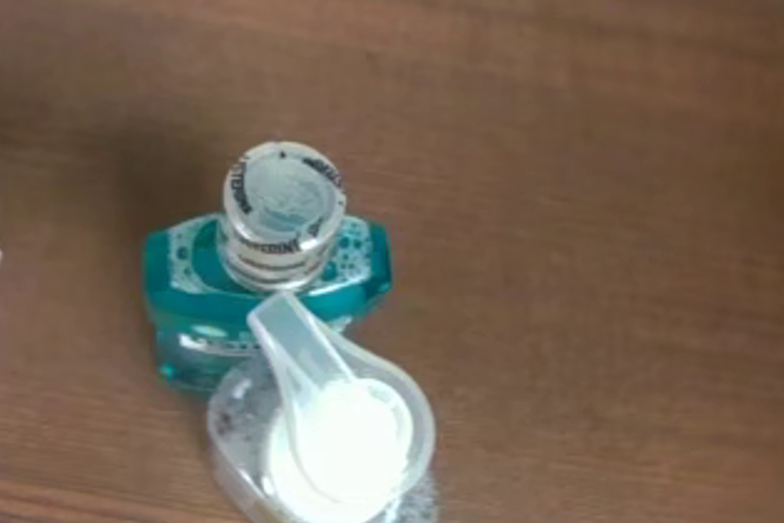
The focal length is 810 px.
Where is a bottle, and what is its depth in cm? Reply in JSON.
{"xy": [319, 419], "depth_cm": 19.3}
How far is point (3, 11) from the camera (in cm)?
40.8
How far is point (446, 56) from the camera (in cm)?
44.6
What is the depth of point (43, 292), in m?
0.357
